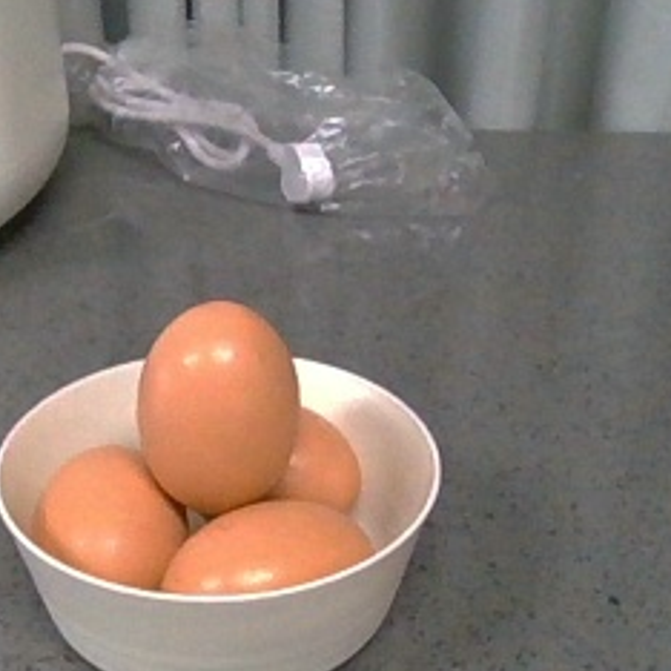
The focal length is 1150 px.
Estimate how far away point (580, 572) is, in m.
0.334
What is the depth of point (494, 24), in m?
0.687
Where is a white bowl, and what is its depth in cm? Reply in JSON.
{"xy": [170, 643], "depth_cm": 26.8}
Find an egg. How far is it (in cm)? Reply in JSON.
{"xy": [222, 391], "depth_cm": 28.3}
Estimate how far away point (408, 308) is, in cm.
49.2
